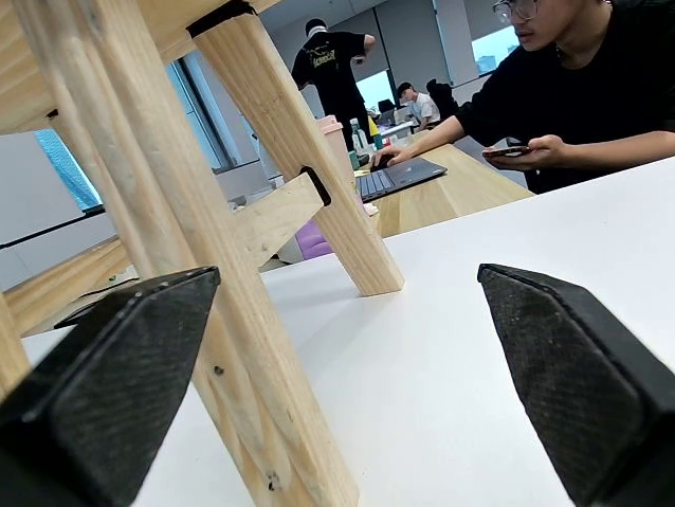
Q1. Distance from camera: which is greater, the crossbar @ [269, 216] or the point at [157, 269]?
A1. The crossbar @ [269, 216]

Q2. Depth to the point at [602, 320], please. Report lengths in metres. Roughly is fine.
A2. Approximately 0.06 metres

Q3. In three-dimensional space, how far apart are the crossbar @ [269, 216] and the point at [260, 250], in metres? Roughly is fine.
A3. Approximately 0.03 metres

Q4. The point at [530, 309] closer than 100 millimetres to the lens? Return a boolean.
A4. True

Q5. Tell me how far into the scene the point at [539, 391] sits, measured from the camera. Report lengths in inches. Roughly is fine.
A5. Approximately 3 inches

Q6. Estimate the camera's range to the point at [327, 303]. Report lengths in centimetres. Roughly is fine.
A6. Approximately 32 centimetres

